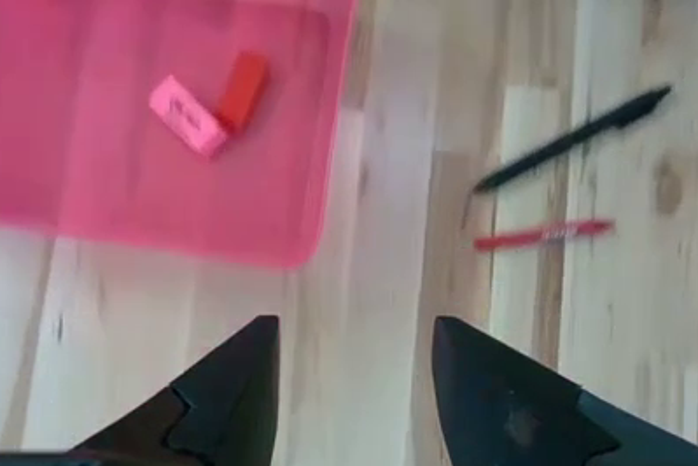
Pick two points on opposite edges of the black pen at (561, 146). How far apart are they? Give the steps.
Physical size ≈ 14.5 cm
Edges: (472, 191), (670, 92)
Apparent size = √((670 - 472)² + (191 - 92)²) = 221 px
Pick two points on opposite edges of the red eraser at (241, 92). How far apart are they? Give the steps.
Physical size ≈ 5.0 cm
Edges: (227, 130), (256, 55)
Apparent size = √((256 - 227)² + (130 - 55)²) = 80 px
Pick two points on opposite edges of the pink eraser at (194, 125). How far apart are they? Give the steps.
Physical size ≈ 5.3 cm
Edges: (157, 88), (217, 148)
Apparent size = √((217 - 157)² + (148 - 88)²) = 85 px
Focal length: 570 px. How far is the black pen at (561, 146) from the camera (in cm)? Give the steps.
Depth = focal length · physical size / apparent size = 570 · 14.5 / 221 = 37.4 cm
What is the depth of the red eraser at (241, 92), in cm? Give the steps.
Depth = focal length · physical size / apparent size = 570 · 5.0 / 80 = 35.6 cm
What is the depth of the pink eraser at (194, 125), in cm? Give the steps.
Depth = focal length · physical size / apparent size = 570 · 5.3 / 85 = 35.5 cm
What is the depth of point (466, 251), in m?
0.345
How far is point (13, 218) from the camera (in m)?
0.337
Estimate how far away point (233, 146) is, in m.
0.347
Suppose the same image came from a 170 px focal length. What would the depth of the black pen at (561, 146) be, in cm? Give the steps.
Depth = focal length · physical size / apparent size = 170 · 14.5 / 221 = 11.2 cm
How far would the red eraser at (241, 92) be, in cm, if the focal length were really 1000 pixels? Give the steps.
Depth = focal length · physical size / apparent size = 1000 · 5.0 / 80 = 62.5 cm
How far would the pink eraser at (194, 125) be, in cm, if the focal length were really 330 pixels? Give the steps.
Depth = focal length · physical size / apparent size = 330 · 5.3 / 85 = 20.6 cm
